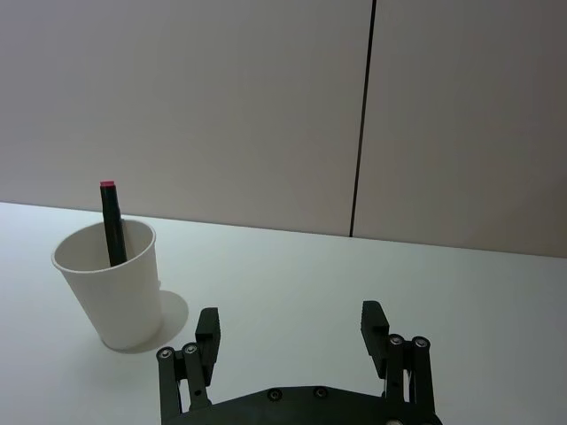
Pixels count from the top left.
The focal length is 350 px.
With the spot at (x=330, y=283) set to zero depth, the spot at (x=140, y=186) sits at 129mm.
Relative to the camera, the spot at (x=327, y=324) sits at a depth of 387mm.
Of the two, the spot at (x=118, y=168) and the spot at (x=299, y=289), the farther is the spot at (x=118, y=168).
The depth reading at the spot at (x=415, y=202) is 480mm.
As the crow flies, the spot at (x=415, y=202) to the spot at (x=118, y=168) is 460mm.
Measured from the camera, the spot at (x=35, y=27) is 464mm away.
